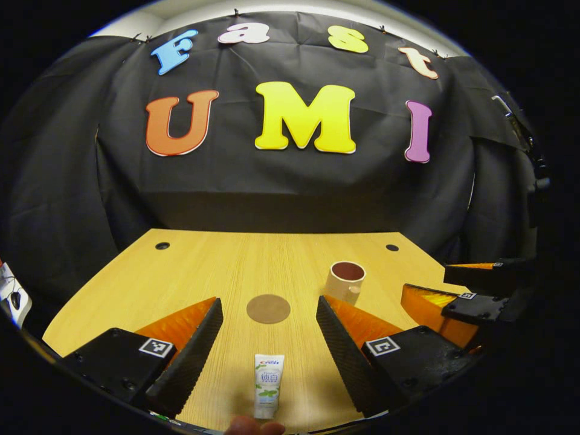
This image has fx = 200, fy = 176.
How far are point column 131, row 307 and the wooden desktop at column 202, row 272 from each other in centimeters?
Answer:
Around 19.1 cm, point to point.
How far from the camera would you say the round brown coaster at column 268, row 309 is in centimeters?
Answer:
30.6 cm from the camera.
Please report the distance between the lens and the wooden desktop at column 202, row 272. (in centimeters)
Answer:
Maybe 38.1 cm.
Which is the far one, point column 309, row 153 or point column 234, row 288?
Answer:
Point column 309, row 153 sits farther back.
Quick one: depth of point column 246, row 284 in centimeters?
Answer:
36.5 cm or so.
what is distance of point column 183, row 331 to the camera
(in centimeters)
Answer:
Roughly 7.6 cm.
